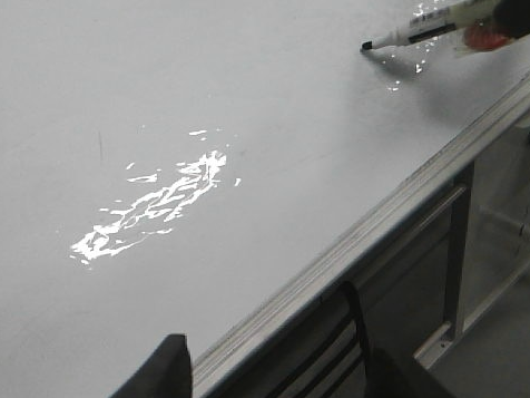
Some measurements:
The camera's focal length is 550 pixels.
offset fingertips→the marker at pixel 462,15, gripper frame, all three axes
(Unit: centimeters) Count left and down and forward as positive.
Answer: [-10.5, -7.0, +22.9]
